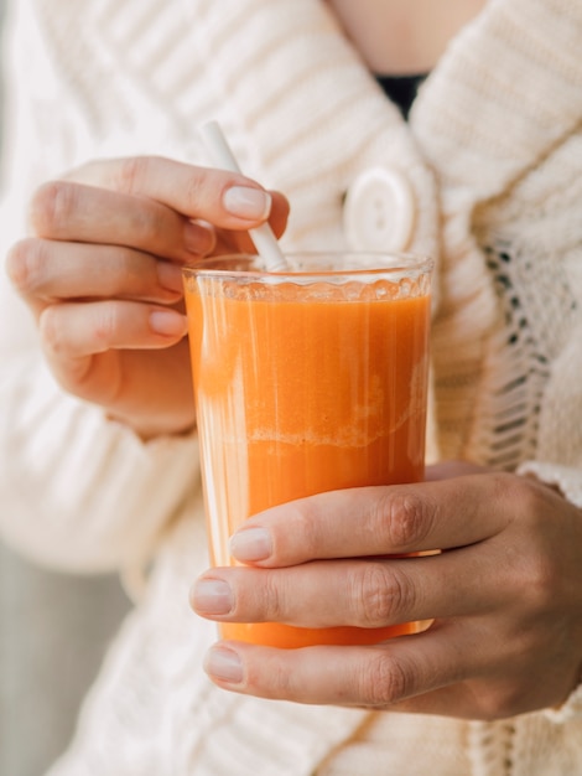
Before the grasp: does the glass of carrot juice at (307, 393) fit within a 3 cm grip aperture?
1) Yes 2) No
2) No
What would a ruler say the glass of carrot juice at (307, 393) is, lengthwise?
1) 19 cm 2) 12 cm
2) 12 cm
How far does the glass of carrot juice at (307, 393) sit from the white straw at (232, 165)?
1) 5 cm 2) 9 cm
2) 9 cm
